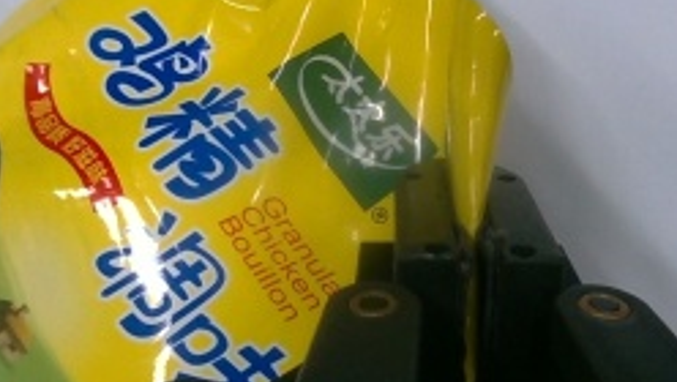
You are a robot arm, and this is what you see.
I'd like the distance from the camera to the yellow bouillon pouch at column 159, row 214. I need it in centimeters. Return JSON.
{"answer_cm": 10.6}
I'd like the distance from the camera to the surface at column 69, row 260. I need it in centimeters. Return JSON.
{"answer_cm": 10.8}
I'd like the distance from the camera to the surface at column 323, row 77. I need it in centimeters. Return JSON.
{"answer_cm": 9.5}
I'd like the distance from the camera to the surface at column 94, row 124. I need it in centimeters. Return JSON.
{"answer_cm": 10.8}
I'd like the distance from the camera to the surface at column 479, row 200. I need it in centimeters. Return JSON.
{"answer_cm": 8.9}
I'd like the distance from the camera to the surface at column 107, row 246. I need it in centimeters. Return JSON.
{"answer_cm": 10.7}
